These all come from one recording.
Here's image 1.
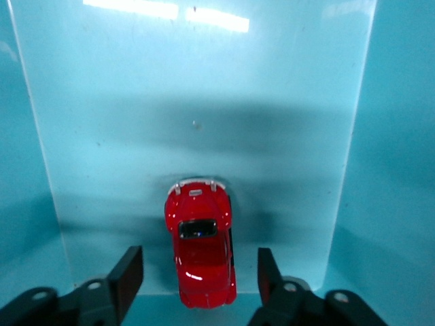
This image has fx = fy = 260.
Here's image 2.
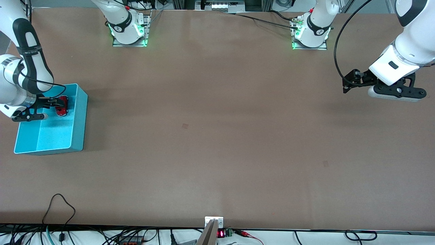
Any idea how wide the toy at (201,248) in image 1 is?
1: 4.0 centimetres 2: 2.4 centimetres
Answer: 1
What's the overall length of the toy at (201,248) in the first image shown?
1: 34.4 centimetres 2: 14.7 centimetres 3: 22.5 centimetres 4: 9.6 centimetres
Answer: 4
